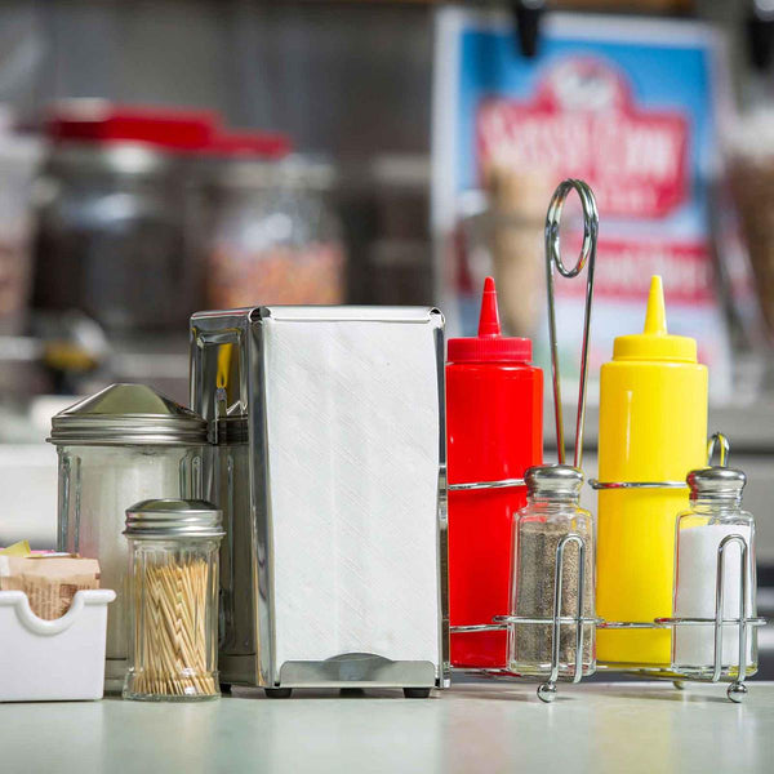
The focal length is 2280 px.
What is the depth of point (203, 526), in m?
1.106
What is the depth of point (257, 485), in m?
1.133
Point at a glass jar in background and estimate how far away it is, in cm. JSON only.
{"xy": [119, 477], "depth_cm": 114.7}
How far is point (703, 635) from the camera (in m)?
1.131
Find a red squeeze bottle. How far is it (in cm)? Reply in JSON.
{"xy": [485, 456], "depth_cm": 117.6}
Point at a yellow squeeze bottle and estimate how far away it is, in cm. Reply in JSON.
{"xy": [644, 454], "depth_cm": 117.1}
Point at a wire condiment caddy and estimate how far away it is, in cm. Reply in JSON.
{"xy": [586, 543], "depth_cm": 112.2}
